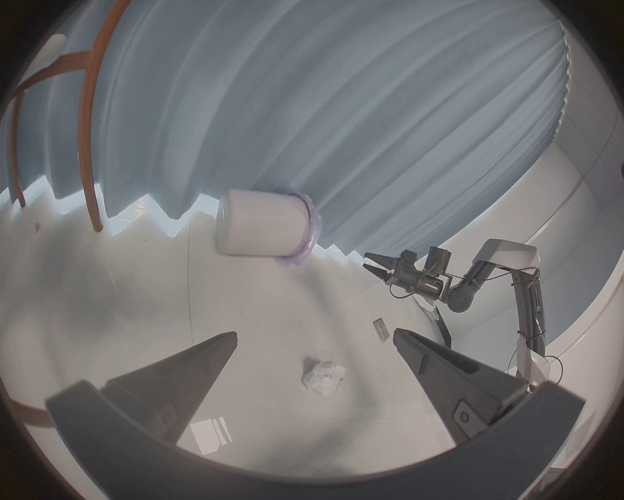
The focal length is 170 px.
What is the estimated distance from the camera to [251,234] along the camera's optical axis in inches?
16.81

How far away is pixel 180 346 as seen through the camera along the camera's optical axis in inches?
11.14

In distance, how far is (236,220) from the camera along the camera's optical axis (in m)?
0.40

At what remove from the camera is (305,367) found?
1.435 ft

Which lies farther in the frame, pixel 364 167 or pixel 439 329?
pixel 439 329

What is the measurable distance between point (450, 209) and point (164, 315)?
1480 mm

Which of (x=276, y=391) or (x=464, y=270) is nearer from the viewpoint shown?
(x=276, y=391)

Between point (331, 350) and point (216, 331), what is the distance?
384 millimetres

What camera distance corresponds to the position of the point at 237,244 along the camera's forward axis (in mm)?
425

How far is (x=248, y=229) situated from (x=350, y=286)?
612mm

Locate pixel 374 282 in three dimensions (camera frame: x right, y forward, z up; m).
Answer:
(0.407, 1.057, -0.211)

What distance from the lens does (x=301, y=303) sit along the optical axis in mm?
587

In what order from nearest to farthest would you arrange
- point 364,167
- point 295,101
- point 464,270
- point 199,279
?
point 295,101 < point 199,279 < point 364,167 < point 464,270

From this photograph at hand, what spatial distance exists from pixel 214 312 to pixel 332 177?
0.55 metres

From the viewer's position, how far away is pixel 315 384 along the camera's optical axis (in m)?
0.39

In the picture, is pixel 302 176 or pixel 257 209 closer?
pixel 257 209

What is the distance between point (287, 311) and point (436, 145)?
81.3 centimetres

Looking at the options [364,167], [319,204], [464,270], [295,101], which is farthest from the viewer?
[464,270]

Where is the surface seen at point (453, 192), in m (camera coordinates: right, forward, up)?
(0.826, 0.770, 0.339)

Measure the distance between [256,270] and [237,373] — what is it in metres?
0.32

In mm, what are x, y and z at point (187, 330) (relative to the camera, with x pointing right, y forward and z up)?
(-291, 314, -186)

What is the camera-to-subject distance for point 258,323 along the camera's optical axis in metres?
0.44

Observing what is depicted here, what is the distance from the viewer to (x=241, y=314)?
16.85 inches
